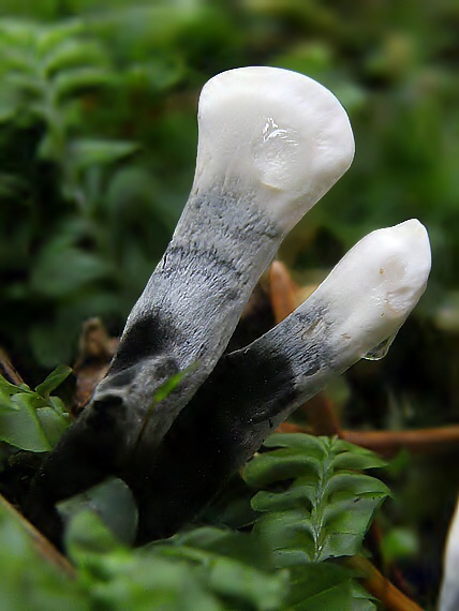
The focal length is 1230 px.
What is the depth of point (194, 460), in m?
0.06
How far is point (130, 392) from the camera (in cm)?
5.1
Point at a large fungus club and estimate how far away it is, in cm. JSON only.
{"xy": [208, 299], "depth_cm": 5.5}
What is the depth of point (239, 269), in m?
0.06
